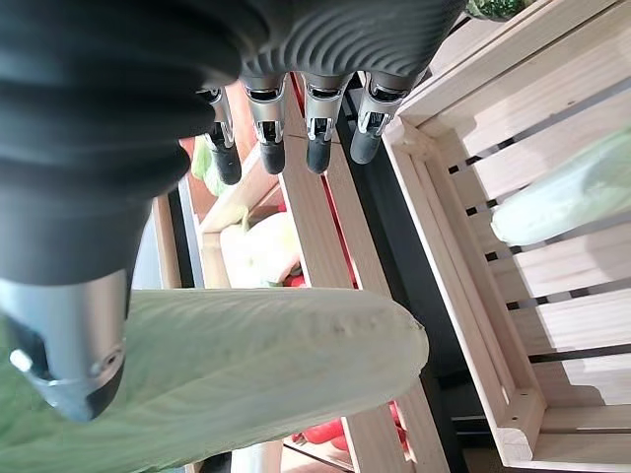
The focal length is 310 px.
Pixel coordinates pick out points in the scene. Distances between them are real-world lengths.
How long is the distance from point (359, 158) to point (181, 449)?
0.540 feet

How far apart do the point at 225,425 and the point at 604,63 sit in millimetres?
601

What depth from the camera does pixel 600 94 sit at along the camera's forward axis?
16.12 inches

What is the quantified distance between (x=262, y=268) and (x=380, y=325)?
42.9 centimetres

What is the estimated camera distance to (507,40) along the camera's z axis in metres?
0.357

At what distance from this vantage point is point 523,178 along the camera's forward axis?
471 mm

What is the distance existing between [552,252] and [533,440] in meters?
0.245

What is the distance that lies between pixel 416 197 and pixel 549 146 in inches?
8.06

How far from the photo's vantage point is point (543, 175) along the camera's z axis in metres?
0.451

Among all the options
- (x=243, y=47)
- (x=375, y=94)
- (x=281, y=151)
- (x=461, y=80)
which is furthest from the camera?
(x=461, y=80)

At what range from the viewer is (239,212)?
0.639 m

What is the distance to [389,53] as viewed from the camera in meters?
0.081

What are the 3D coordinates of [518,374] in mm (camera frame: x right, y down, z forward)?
(312, 179, 454)

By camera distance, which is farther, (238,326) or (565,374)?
(565,374)

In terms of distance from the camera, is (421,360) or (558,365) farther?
(558,365)

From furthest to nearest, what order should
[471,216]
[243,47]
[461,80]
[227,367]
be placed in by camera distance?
[471,216], [461,80], [227,367], [243,47]

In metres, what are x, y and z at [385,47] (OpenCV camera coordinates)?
(0.021, -0.050, 0.078)

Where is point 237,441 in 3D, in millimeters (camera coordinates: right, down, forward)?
(-22, 66, 108)

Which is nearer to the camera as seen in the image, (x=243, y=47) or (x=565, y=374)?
(x=243, y=47)

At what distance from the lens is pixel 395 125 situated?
0.446 metres

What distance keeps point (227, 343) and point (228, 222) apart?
1.977ft

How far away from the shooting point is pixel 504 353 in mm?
465

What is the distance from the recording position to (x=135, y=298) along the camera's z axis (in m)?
0.096
